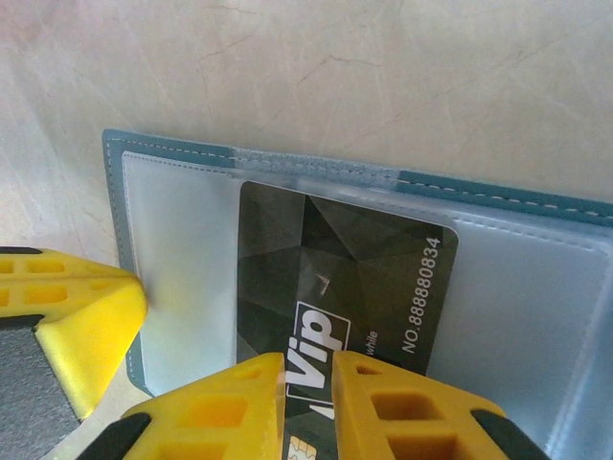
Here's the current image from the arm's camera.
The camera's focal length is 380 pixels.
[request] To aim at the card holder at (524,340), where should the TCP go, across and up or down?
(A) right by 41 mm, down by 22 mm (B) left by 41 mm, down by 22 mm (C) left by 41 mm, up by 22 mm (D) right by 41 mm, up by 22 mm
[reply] D
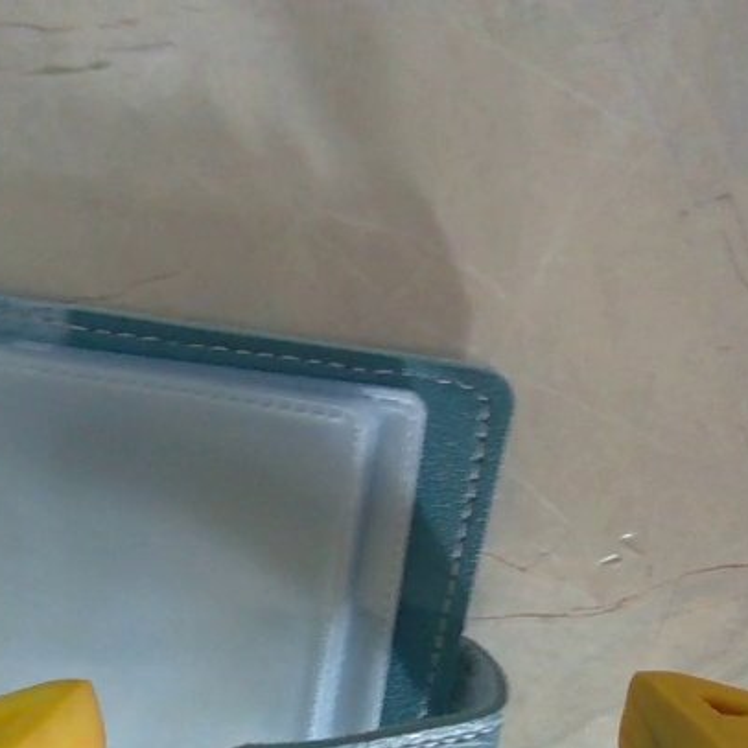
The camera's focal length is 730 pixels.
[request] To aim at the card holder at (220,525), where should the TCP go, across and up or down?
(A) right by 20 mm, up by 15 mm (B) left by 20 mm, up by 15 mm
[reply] B
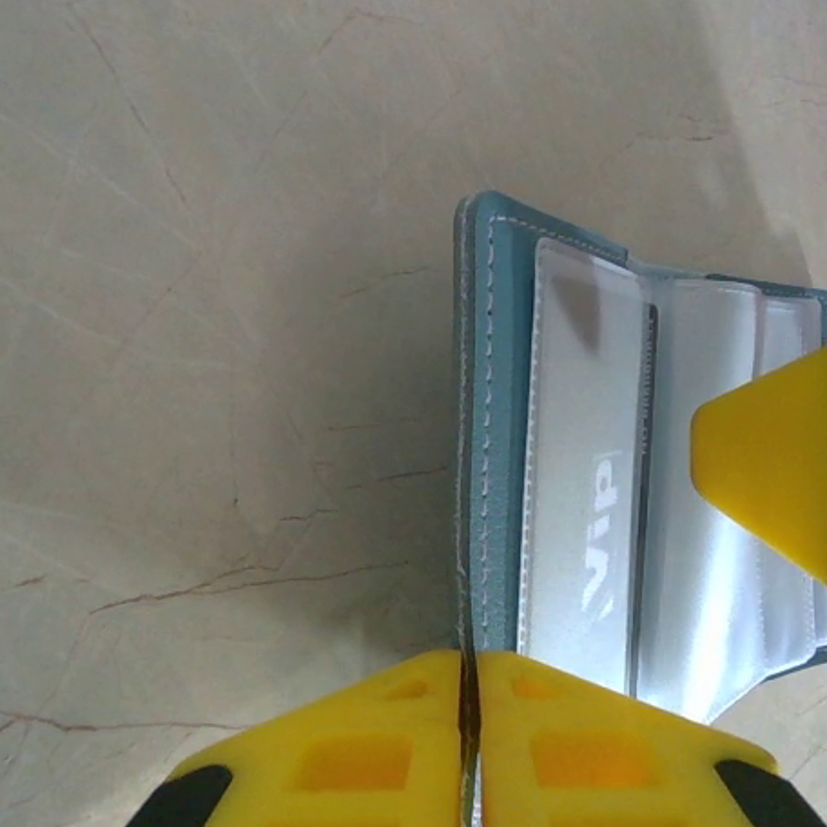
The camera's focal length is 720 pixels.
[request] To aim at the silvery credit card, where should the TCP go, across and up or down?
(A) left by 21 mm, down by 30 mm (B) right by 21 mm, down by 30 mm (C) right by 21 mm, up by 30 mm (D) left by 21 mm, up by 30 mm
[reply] C
